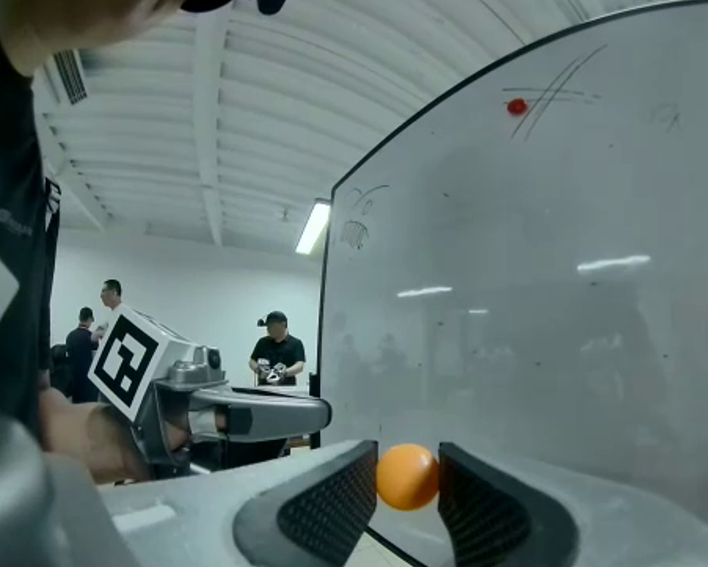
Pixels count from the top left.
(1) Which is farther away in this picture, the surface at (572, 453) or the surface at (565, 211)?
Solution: The surface at (565, 211).
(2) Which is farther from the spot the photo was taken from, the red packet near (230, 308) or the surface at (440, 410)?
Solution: I can't answer that: there isn't a red packet in the photo.
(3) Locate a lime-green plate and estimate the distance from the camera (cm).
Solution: This image doesn't seem to have a lime-green plate in it.
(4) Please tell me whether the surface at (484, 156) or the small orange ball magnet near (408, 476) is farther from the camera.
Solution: The surface at (484, 156).
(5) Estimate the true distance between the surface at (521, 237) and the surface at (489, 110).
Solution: 25.2 cm.
